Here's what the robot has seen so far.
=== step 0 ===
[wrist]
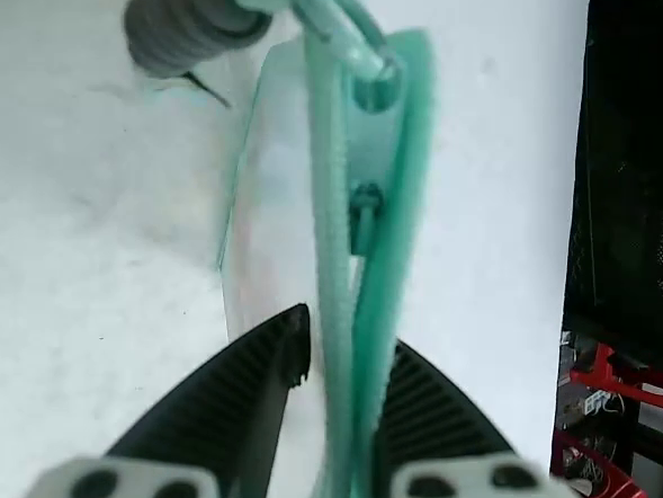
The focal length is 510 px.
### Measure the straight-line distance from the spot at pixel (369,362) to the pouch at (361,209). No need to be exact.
About 33 mm.

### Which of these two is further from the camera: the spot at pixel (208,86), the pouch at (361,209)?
The spot at pixel (208,86).

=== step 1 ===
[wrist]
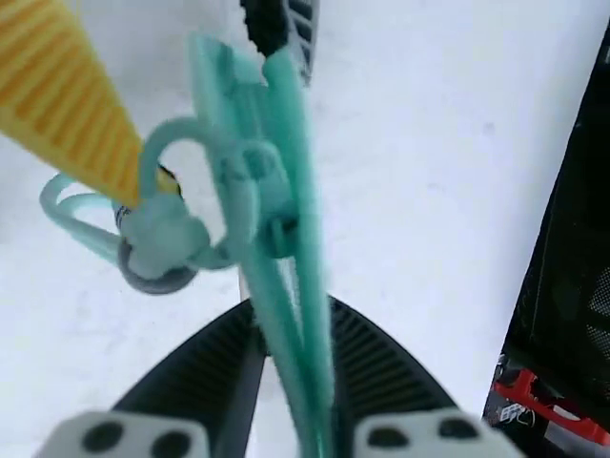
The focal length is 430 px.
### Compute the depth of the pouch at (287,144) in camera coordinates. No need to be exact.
About 106 mm.

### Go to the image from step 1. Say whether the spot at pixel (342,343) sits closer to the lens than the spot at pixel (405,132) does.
Yep.

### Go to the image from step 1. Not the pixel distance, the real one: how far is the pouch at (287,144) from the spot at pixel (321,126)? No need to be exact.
About 176 mm.

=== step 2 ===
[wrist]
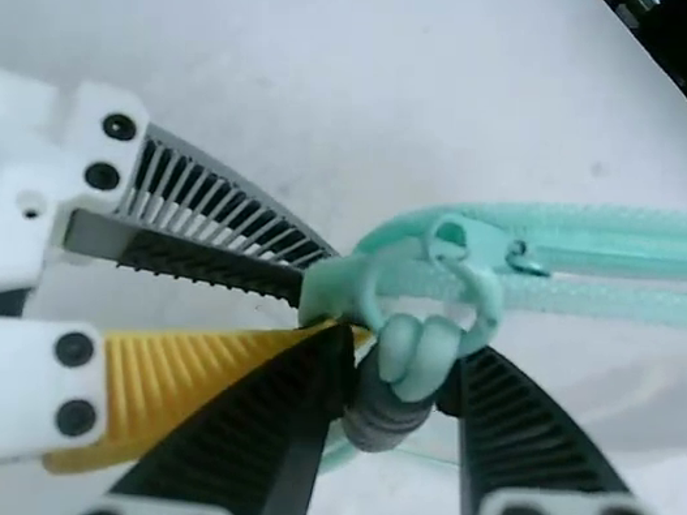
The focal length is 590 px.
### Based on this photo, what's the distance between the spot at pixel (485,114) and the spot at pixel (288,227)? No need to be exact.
About 241 mm.

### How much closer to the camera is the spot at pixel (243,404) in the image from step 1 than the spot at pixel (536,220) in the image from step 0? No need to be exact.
289 mm.

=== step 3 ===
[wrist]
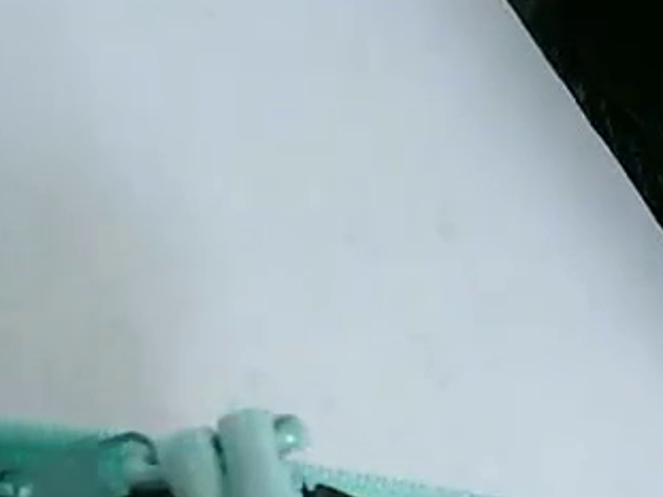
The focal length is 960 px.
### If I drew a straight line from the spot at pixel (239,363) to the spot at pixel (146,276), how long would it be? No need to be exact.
About 50 mm.

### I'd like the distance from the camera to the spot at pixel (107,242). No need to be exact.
About 372 mm.

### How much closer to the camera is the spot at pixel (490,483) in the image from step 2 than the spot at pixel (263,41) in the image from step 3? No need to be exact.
356 mm.

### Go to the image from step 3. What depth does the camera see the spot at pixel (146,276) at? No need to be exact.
About 372 mm.

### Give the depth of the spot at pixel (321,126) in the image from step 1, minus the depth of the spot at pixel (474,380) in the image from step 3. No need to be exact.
-138 mm.

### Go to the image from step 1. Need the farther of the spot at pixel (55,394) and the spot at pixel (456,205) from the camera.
The spot at pixel (456,205).

